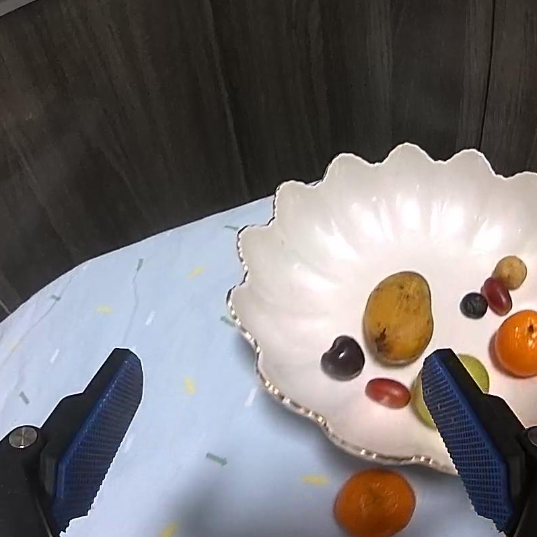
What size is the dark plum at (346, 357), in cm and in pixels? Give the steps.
True size: about 3.0 cm
Endpoints: (330, 378), (358, 343)
Size in pixels = sqrt((358 - 330)^2 + (378 - 343)^2) = 45 px
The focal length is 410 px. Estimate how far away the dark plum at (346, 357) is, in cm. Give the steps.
Depth = focal length * true size / size in pixels = 410 * 3.0 / 45 = 27.3 cm
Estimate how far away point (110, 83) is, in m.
0.44
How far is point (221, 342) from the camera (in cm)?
31.8
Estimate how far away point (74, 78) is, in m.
0.40
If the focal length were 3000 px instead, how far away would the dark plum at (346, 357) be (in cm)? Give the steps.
Depth = focal length * true size / size in pixels = 3000 * 3.0 / 45 = 200.0 cm
